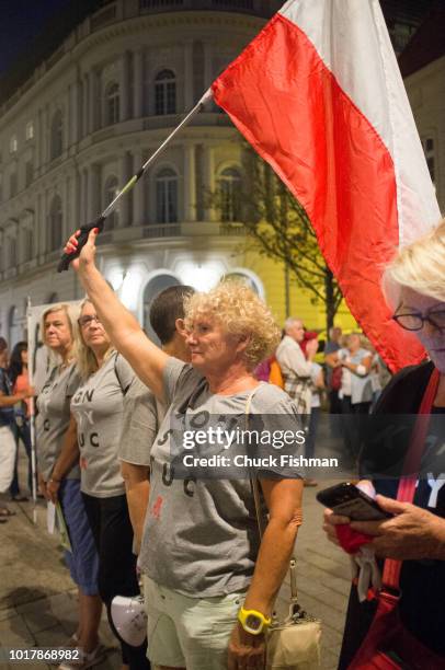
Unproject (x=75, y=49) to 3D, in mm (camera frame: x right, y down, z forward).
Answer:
(-3510, -6798, 12523)

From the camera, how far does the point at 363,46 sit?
87.7 inches

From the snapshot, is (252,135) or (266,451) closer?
(266,451)

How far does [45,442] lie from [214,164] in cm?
1748

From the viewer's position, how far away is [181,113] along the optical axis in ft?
58.1

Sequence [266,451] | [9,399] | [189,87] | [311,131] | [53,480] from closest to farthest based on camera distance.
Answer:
1. [266,451]
2. [311,131]
3. [53,480]
4. [9,399]
5. [189,87]

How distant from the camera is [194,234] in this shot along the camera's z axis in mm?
20422

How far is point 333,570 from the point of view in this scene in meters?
3.60

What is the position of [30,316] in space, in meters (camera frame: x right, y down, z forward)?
(-2.07, -0.19, 5.65)

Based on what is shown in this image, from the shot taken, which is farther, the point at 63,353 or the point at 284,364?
the point at 284,364

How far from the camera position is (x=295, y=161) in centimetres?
230

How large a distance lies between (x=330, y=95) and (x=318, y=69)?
17 centimetres

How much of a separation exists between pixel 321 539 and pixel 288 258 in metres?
11.2

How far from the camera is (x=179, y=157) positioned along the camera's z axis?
19938 millimetres

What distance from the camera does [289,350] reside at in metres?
5.88

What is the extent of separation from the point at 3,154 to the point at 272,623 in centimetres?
1430

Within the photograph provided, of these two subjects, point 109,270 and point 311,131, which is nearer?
point 311,131

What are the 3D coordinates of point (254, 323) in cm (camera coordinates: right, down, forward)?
(10, -4, 161)

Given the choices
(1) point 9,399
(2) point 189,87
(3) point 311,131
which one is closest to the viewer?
(3) point 311,131

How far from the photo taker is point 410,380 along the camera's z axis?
123cm

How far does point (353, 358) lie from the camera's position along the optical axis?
301 inches

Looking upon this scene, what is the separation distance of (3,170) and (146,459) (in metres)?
15.0

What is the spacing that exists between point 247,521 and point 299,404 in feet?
14.5
